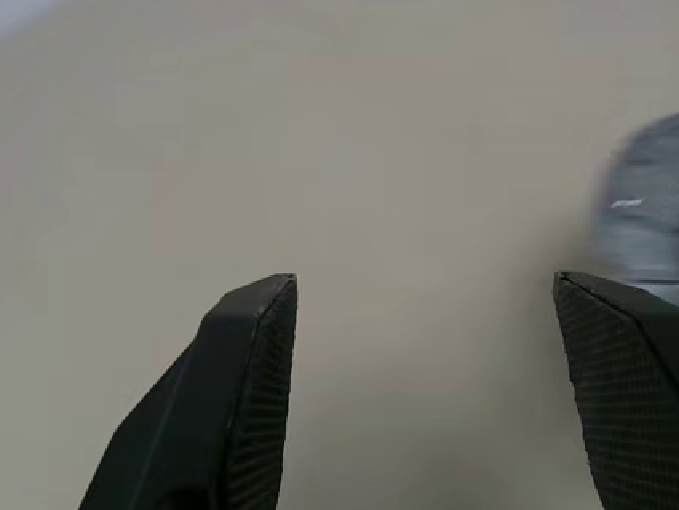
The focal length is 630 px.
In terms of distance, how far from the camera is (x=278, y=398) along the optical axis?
8.4 cm

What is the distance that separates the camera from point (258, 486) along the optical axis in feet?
0.239

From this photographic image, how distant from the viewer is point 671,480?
0.215ft

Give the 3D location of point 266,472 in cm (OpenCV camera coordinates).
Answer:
(-0.9, 2.6, 7.7)

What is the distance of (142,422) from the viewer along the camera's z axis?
0.067 m

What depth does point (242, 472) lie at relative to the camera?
0.067 m

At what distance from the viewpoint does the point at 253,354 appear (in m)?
0.072

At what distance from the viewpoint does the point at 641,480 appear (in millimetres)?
72

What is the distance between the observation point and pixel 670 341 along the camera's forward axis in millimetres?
70

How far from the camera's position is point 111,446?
0.219 feet

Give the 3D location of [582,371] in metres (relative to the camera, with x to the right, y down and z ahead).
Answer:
(0.036, 0.017, 0.093)
